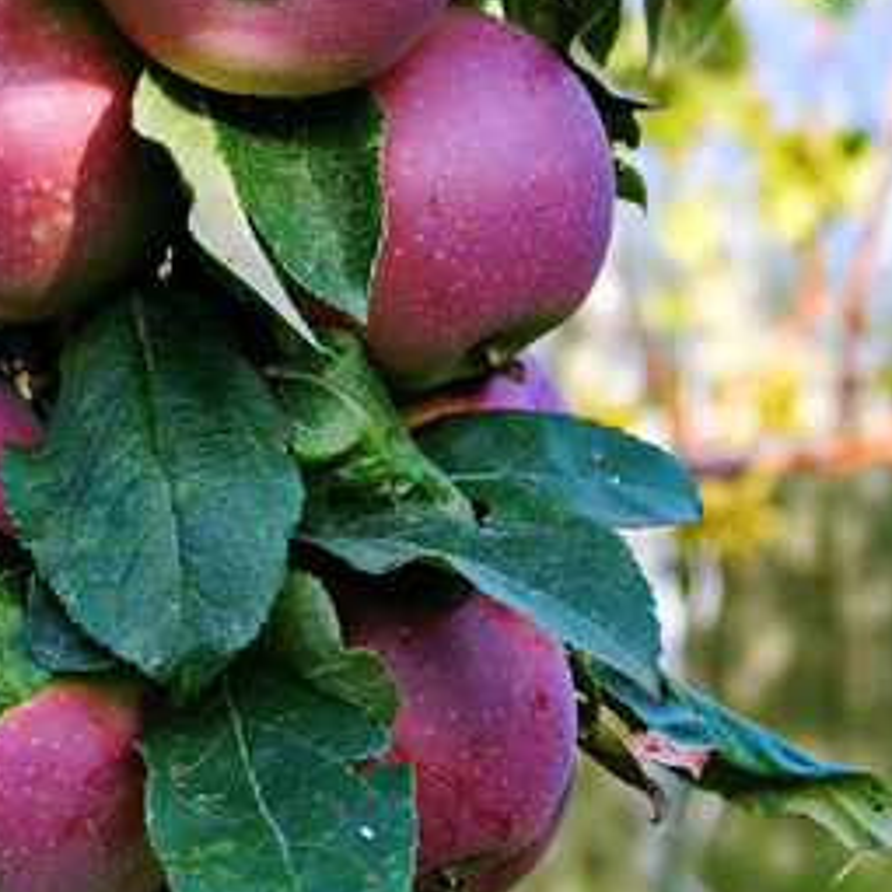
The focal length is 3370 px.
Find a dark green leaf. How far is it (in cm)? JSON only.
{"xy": [159, 491], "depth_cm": 61.5}
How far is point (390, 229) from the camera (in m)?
0.647
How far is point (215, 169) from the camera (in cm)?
62.9
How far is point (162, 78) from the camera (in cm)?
63.7
